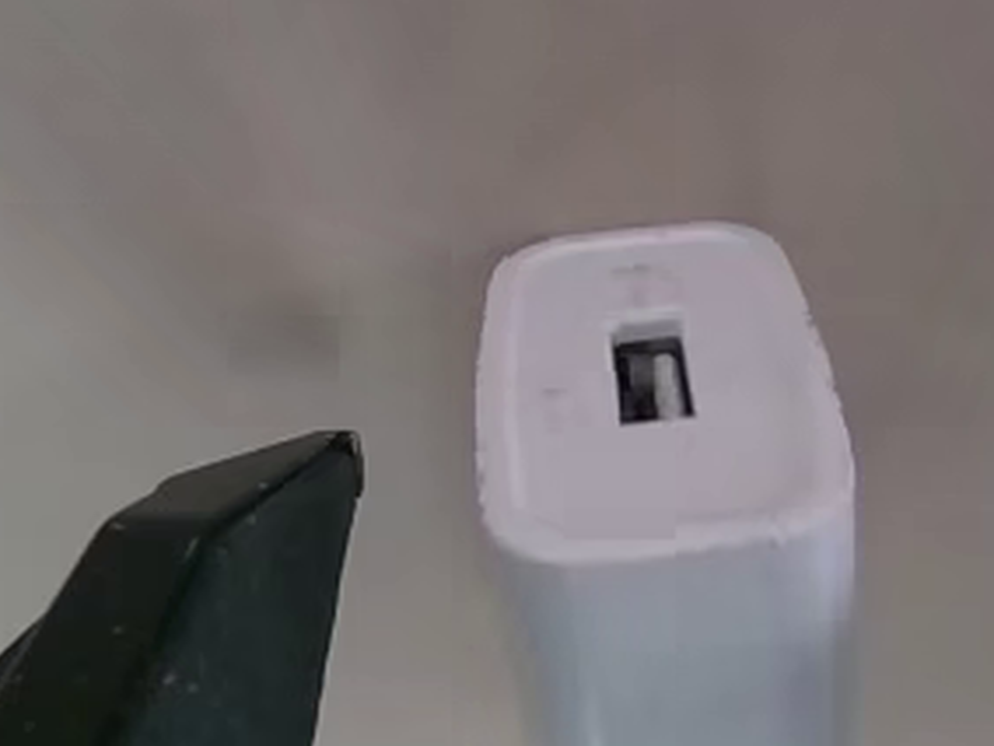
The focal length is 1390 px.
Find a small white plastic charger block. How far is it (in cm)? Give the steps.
Position in the image: (666, 600)
Edge pixels: (515, 636), (852, 597)
Span in the image = √((852 - 515)² + (636 - 597)²) = 339 px
Actual span ≈ 2.1 cm
Depth = focal length · actual span / span in the image = 1390 · 2.1 / 339 = 8.6 cm
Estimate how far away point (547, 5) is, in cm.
9.5
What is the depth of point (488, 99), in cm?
9.9
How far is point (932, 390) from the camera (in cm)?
11.6
